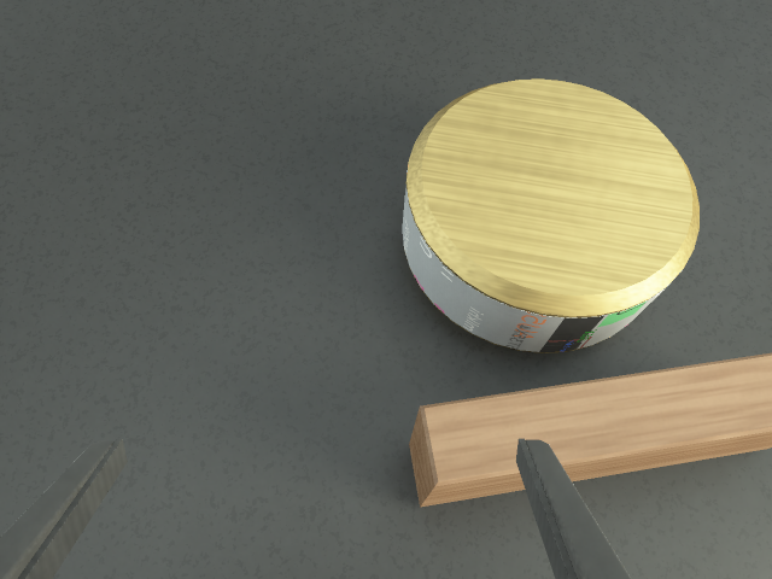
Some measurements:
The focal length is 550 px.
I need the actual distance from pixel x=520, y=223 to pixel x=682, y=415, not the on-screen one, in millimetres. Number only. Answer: 61
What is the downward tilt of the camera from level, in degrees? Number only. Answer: 63
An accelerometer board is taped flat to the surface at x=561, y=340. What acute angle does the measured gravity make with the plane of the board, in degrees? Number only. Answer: 0
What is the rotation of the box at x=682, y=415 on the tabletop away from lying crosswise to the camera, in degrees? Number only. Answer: 9
